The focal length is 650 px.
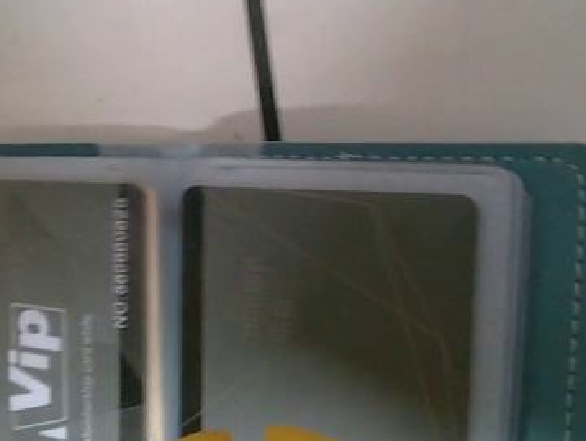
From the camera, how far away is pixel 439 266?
10.7cm

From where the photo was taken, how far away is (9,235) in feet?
0.46

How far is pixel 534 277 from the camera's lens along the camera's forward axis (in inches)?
4.21

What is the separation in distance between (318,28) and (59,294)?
77 mm

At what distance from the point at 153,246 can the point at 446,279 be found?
0.184 ft

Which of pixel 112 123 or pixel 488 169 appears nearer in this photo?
pixel 488 169

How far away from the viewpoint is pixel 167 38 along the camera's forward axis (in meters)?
0.14

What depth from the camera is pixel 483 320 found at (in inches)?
4.16

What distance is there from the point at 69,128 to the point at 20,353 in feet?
0.17

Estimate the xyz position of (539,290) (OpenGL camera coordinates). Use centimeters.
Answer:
(3.9, -1.1, -10.7)

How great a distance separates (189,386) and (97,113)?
65 millimetres

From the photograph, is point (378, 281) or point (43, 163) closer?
point (378, 281)

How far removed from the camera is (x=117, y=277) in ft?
0.43

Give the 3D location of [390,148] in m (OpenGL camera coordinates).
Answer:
(0.016, 0.012, -0.113)

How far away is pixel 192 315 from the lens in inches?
4.88

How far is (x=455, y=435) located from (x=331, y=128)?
59mm

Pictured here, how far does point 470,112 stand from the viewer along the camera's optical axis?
118 millimetres

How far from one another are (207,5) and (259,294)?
0.06 meters

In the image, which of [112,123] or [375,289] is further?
[112,123]

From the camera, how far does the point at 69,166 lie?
133 mm

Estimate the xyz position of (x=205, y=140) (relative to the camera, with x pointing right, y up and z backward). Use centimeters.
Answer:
(-1.9, 1.7, -13.6)
